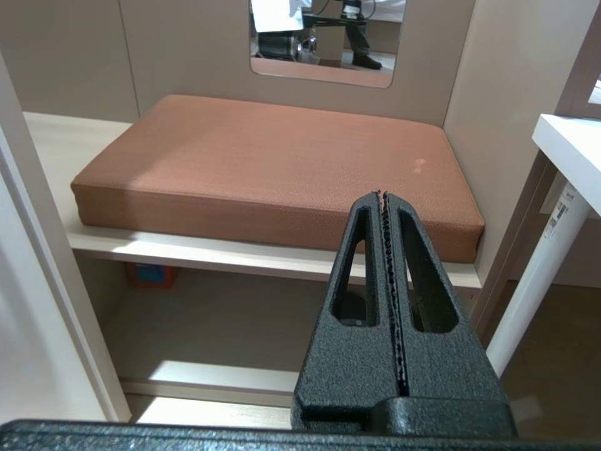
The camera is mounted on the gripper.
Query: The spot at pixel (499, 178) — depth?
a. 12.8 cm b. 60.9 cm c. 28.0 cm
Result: b
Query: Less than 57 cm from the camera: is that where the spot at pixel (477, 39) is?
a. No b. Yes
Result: a
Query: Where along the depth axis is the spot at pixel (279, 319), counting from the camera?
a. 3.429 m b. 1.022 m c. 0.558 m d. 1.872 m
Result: b
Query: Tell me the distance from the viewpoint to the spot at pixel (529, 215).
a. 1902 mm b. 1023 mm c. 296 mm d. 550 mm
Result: d
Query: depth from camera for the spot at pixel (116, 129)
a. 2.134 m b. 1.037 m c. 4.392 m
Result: b
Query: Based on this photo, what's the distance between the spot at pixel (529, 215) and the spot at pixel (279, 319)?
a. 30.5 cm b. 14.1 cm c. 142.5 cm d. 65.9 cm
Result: d
